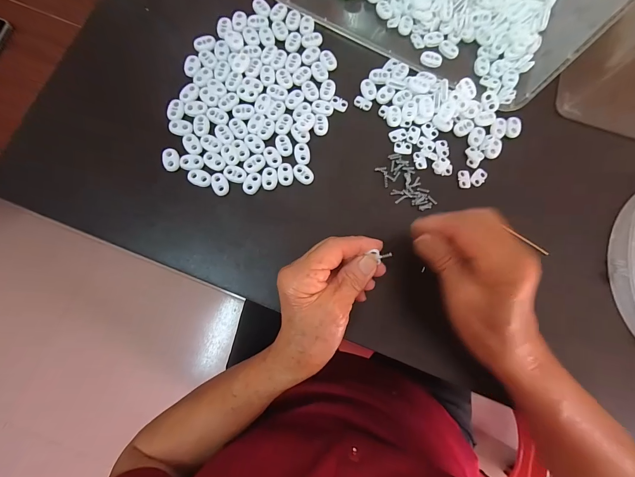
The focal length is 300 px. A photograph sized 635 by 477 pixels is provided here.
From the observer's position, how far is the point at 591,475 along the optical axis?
212 millimetres

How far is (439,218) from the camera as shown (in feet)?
0.750

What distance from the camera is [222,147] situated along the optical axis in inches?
11.64

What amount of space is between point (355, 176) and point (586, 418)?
0.264 m

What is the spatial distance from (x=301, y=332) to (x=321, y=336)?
1.5 centimetres

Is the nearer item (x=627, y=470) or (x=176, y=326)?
(x=627, y=470)

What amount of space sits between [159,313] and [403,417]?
141.1 cm

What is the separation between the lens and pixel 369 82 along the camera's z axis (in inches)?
12.46

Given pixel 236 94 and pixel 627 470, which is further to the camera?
pixel 236 94

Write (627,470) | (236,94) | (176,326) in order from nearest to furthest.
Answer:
(627,470)
(236,94)
(176,326)

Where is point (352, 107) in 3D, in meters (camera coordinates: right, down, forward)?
(0.037, -0.138, 0.315)

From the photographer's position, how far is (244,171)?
0.295m

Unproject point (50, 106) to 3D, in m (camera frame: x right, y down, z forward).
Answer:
(-0.270, -0.134, 0.302)

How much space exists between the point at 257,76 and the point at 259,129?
0.060 m

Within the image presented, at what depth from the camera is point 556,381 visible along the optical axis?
0.213m

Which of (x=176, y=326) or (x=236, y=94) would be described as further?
(x=176, y=326)

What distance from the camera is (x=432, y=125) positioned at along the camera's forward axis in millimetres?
314

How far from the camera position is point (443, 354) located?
29.4 cm

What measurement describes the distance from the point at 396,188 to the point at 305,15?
0.216 meters

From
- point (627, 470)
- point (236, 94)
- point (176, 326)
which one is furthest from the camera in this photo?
point (176, 326)

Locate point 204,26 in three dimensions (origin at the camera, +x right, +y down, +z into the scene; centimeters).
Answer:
(-12.8, -24.1, 34.0)

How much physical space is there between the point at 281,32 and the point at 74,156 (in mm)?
270

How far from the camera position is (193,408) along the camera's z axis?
0.915 feet
